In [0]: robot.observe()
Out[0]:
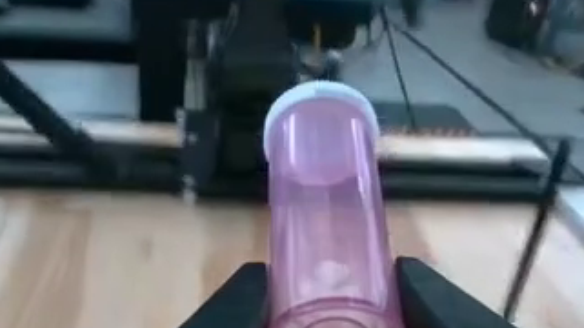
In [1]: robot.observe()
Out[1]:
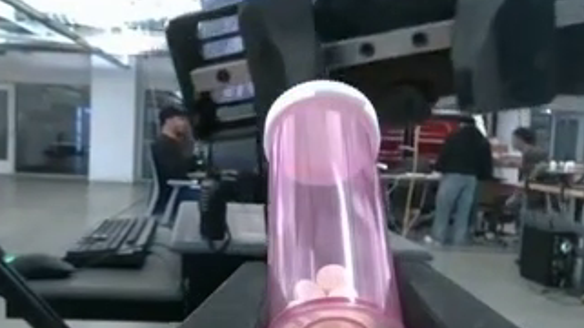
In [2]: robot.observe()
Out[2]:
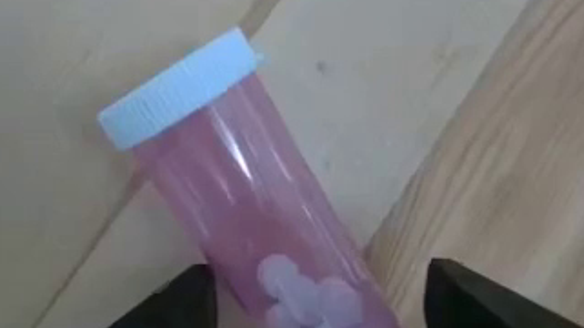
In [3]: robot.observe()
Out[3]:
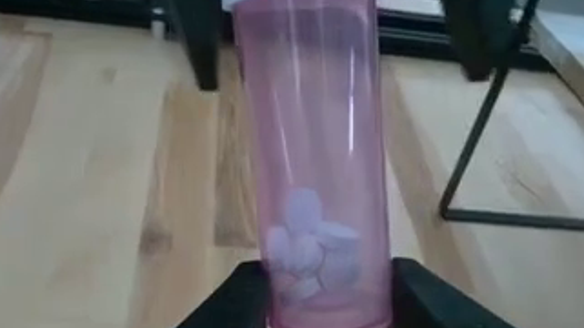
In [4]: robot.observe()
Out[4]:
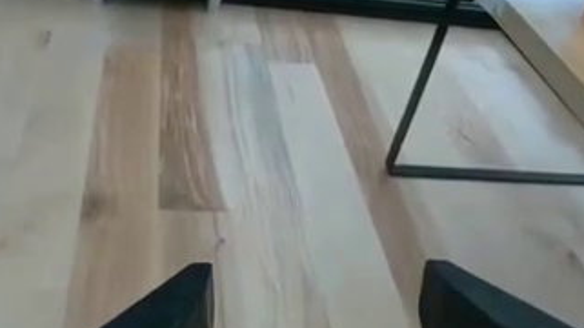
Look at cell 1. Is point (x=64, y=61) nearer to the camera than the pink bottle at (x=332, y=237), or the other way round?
The pink bottle at (x=332, y=237) is in front.
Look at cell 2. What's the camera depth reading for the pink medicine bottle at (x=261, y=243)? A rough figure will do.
It's roughly 4 inches from the lens.
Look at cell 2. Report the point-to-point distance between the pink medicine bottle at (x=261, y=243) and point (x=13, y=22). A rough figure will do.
My estimate is 2 inches.
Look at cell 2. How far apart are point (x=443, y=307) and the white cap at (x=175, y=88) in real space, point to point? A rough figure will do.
My estimate is 2 inches.
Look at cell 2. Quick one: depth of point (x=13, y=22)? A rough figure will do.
I'd estimate 4 inches.
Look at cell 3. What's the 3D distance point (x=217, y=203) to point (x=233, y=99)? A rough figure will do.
~5 inches
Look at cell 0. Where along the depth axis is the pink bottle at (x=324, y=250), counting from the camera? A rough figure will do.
Its depth is about 4 inches.
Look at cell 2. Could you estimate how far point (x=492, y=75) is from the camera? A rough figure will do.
Depth: 5 inches.
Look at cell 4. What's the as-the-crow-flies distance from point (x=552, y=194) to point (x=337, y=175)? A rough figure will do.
About 6 inches, straight-line.
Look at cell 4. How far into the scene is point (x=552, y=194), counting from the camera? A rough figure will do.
I'd say 17 inches.
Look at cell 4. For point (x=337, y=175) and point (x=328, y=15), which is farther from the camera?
I think point (x=328, y=15).
